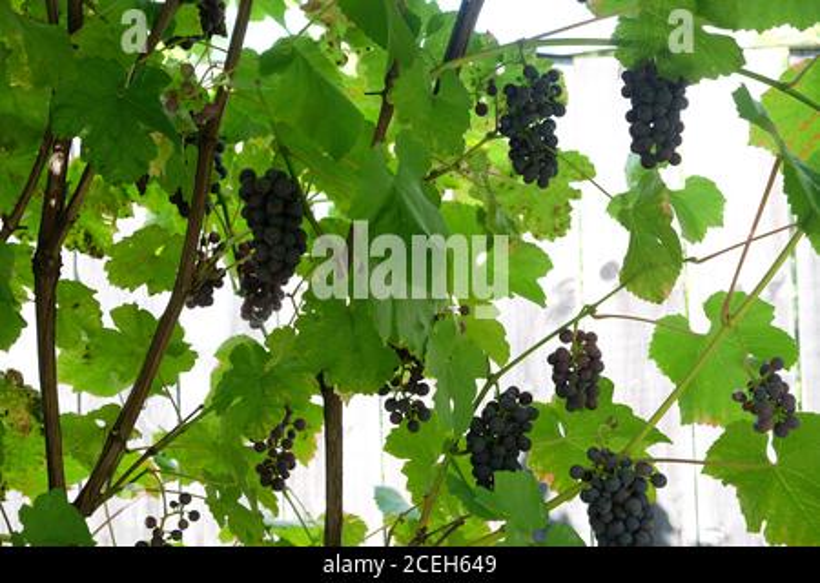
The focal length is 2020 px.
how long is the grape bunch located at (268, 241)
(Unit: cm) 14.2
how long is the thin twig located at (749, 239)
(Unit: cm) 15.0
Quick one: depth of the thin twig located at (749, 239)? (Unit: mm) 1750
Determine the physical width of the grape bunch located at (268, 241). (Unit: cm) 6.1
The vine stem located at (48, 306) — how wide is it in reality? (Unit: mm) 17
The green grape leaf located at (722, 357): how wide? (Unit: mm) 120
